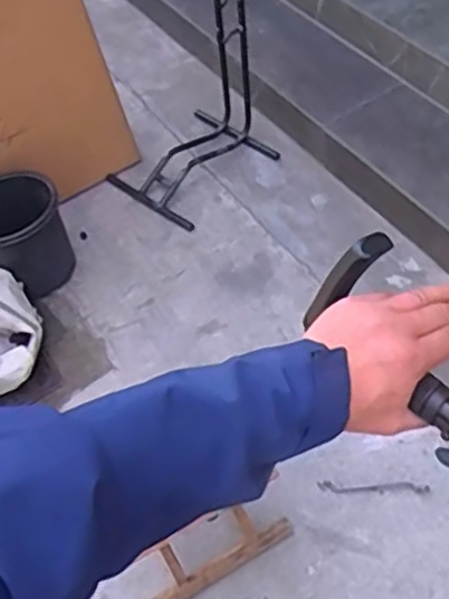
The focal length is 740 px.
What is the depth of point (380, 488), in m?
1.497
